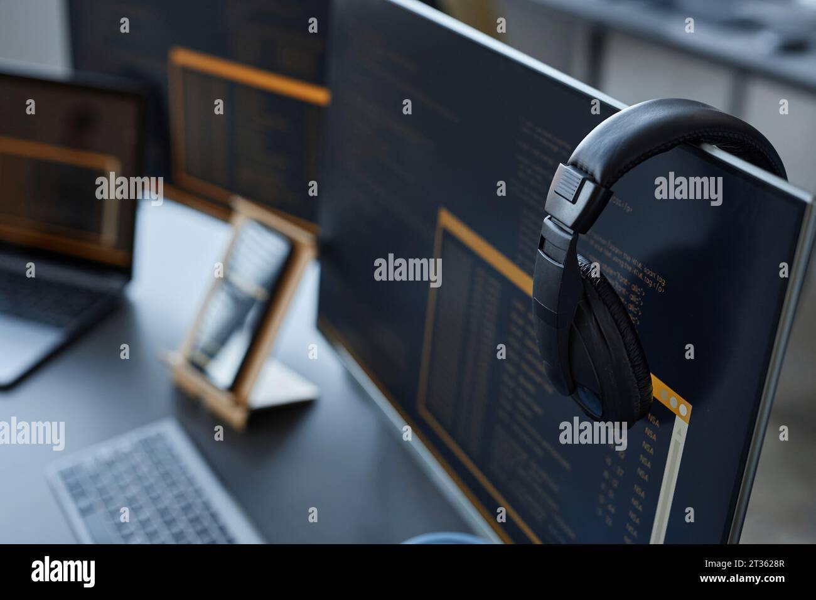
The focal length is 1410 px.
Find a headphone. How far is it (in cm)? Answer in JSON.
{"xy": [567, 277], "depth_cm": 77.9}
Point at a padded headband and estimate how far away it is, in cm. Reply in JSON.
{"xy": [642, 145], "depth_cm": 74.6}
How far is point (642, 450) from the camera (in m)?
0.828
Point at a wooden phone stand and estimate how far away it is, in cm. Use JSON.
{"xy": [257, 360], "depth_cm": 116.6}
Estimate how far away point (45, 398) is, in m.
1.185
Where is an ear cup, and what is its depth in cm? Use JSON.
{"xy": [617, 351], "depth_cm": 79.2}
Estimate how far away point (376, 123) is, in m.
1.064
